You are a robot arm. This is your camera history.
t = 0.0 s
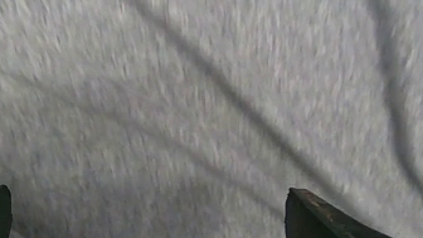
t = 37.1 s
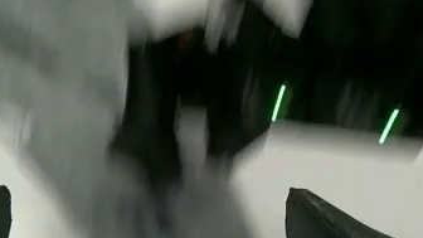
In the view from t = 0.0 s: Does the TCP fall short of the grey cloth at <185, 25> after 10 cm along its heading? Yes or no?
No.
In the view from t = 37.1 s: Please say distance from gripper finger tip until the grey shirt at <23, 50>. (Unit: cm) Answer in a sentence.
The gap is 38.9 cm.
